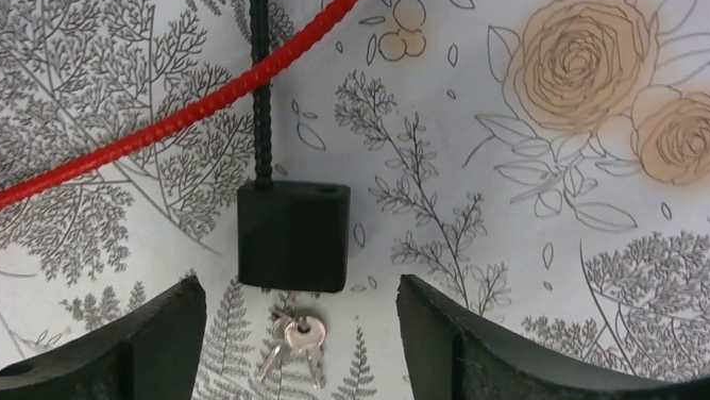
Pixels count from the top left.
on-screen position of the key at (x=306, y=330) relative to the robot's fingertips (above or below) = below
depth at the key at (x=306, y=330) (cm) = 17
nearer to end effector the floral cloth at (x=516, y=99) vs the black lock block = black lock block
